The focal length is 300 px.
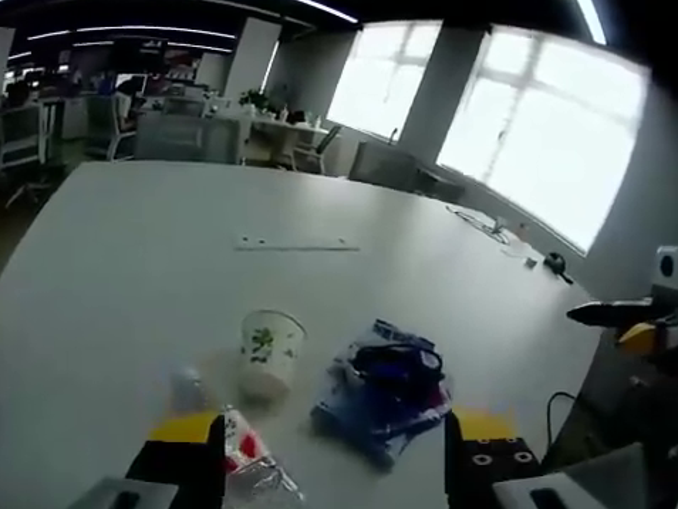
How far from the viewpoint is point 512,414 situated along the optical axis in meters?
0.36

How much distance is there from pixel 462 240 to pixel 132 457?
46.72 inches

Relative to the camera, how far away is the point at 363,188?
1.32 meters

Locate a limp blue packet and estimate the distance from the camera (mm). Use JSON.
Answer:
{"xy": [381, 391], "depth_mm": 287}

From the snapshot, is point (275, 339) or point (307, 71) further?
point (307, 71)

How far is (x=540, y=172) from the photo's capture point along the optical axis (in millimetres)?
2107

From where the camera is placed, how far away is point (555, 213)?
6.654 ft

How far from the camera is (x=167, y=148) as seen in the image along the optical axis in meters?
0.95

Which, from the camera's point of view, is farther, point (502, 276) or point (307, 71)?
point (307, 71)

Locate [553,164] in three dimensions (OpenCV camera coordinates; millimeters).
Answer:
(1822, -828, 1998)

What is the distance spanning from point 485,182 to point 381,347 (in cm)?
267.7

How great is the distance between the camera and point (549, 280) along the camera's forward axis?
1.16 meters

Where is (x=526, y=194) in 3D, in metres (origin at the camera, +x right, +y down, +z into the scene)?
(1.646, -0.575, 2.236)

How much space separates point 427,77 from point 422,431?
3625mm

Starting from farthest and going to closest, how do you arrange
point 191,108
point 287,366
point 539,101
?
point 191,108 → point 539,101 → point 287,366

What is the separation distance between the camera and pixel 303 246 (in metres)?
0.62

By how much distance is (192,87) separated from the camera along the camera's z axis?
4.57 meters

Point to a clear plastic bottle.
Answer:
(253,481)

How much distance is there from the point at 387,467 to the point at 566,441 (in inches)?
14.16

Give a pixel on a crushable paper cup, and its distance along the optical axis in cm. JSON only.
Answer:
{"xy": [270, 351], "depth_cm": 27.5}
